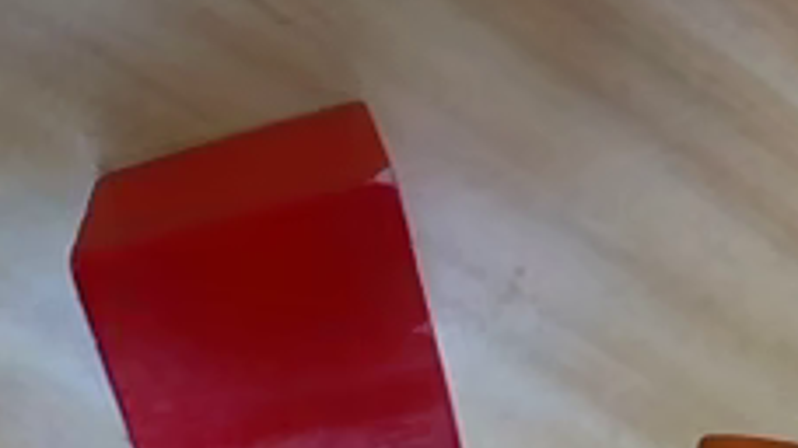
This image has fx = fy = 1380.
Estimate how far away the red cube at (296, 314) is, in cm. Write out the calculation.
Actual span ~ 3.9 cm
Edge pixels: (105, 370), (418, 280)
Span in pixels = sqrt((418 - 105)**2 + (370 - 280)**2) = 326 px
Depth = focal length * actual span / span in pixels = 1380 * 3.9 / 326 = 16.5 cm
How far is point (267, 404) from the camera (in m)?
0.17
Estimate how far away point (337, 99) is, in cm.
19.5
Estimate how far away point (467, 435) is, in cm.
21.7
